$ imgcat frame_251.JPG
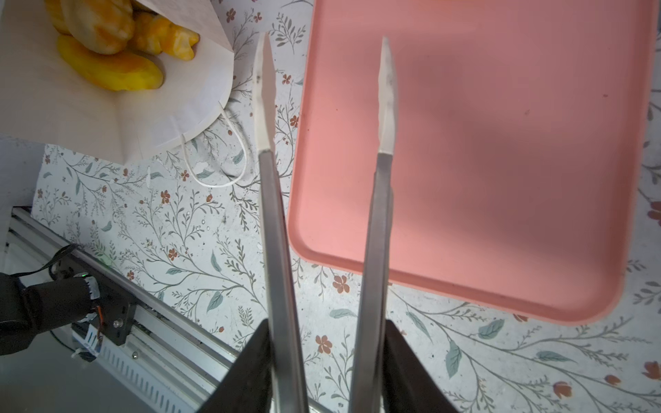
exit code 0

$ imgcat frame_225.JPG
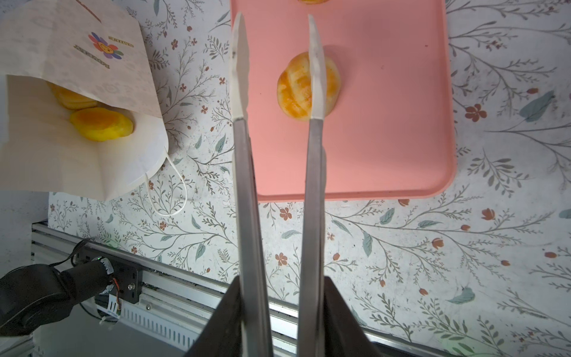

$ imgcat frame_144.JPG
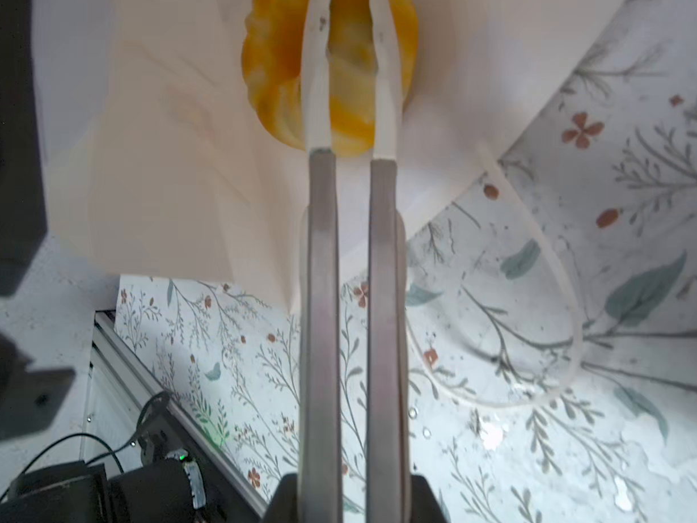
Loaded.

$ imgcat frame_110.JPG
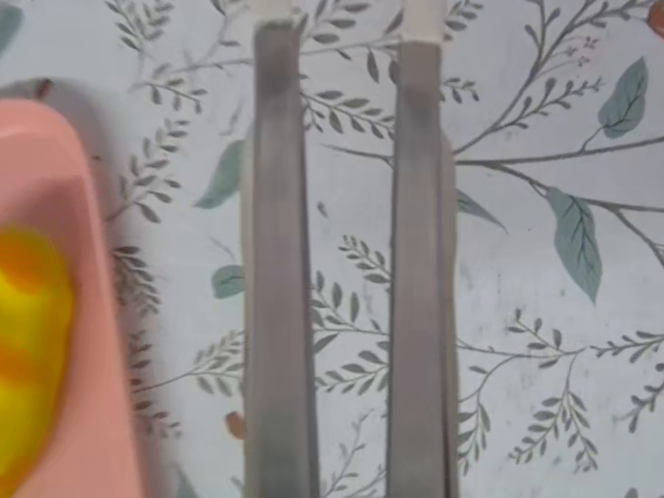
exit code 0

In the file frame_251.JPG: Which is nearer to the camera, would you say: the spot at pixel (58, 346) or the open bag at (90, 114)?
open bag at (90, 114)

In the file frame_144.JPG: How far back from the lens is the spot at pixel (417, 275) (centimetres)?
20.6

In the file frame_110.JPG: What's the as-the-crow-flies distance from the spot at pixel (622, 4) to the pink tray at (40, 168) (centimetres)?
23.1

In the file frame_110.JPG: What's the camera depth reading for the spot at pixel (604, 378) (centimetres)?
22.3

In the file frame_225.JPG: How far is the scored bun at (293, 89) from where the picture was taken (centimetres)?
24.1

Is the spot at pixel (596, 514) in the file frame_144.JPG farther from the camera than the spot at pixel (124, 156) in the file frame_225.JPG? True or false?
false

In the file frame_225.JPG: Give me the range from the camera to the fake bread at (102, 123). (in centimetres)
35.1

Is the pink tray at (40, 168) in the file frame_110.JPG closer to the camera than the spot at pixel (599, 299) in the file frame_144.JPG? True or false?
false

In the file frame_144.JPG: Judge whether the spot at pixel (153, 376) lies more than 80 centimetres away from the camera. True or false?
false

